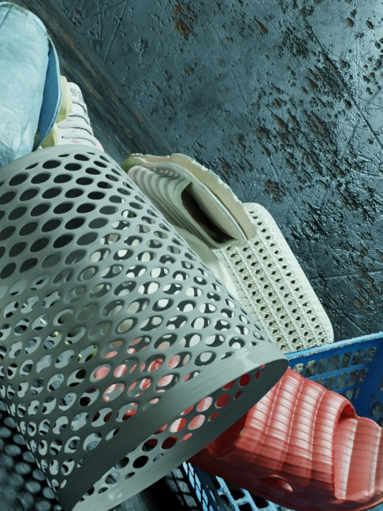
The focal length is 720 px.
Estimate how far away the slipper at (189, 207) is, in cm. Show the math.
Edge pixels: (139, 153), (231, 246)
True size across the line of sight ~ 13.7 cm
Size in pixels = sqrt((231 - 139)**2 + (246 - 153)**2) = 131 px
Depth = focal length * true size / size in pixels = 720 * 13.7 / 131 = 75.3 cm
